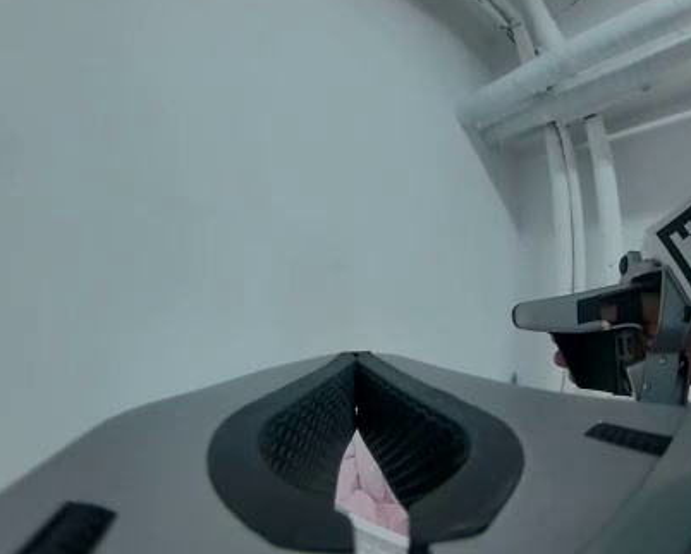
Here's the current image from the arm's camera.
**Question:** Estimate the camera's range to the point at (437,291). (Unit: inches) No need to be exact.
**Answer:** ~37 inches

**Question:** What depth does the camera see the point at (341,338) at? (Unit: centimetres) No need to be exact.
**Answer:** ~76 centimetres

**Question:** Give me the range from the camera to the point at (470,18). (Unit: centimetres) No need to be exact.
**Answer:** ~112 centimetres

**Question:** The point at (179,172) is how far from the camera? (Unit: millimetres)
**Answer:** ~536 millimetres

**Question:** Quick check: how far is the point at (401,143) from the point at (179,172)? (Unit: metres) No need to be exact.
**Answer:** ~0.72 metres

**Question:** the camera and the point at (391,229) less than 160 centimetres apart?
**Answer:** yes

